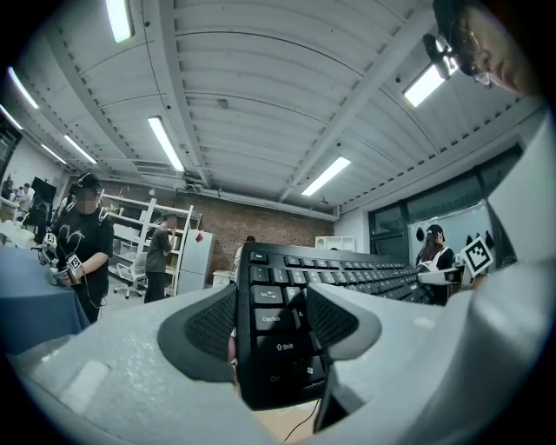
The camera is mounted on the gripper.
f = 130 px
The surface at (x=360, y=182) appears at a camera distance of 8.0 feet.
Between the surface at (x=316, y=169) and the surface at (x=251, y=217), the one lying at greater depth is the surface at (x=251, y=217).
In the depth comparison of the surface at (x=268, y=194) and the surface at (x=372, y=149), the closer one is the surface at (x=372, y=149).
